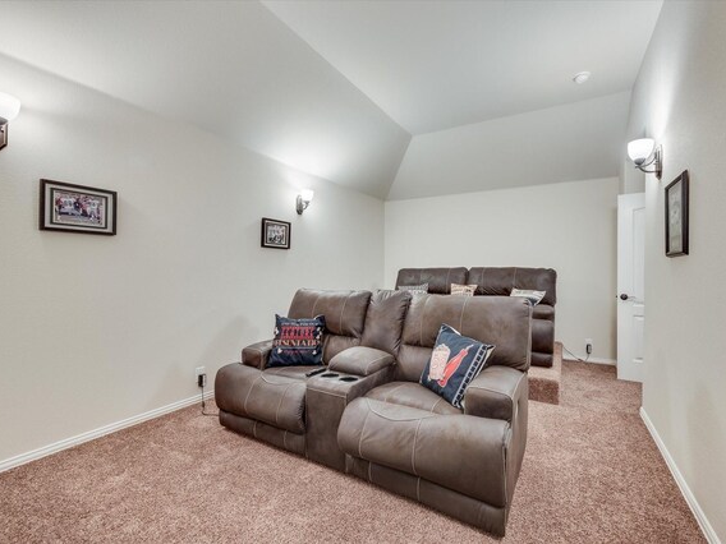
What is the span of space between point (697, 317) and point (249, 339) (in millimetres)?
3468

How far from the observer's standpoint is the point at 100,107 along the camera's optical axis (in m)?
2.47

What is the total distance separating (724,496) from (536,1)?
2.87 meters

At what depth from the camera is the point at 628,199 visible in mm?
3444

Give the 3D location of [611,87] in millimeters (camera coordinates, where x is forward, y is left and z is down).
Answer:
(3306, -2482, -1841)

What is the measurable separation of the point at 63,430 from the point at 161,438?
58 cm

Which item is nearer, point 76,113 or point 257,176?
point 76,113

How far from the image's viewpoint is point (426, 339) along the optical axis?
2286 mm

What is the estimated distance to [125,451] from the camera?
7.46 feet

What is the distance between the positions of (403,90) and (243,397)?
10.2ft

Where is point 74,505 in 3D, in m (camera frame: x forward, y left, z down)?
(1.77, 1.42, 1.15)

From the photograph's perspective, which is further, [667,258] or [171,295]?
[171,295]

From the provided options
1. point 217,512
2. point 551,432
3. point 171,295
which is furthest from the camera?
point 171,295

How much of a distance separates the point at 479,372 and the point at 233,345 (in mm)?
2456

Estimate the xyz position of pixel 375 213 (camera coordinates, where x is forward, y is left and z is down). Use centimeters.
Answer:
(573, -22, -97)

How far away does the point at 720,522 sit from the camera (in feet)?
4.36

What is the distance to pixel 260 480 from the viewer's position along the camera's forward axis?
1921mm

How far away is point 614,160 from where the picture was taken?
13.2 feet

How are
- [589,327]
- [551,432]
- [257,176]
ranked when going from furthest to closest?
[589,327] > [257,176] > [551,432]

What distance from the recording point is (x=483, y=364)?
6.29ft

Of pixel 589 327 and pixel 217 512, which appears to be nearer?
pixel 217 512

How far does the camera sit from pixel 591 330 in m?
4.30

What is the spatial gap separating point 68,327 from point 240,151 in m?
2.05
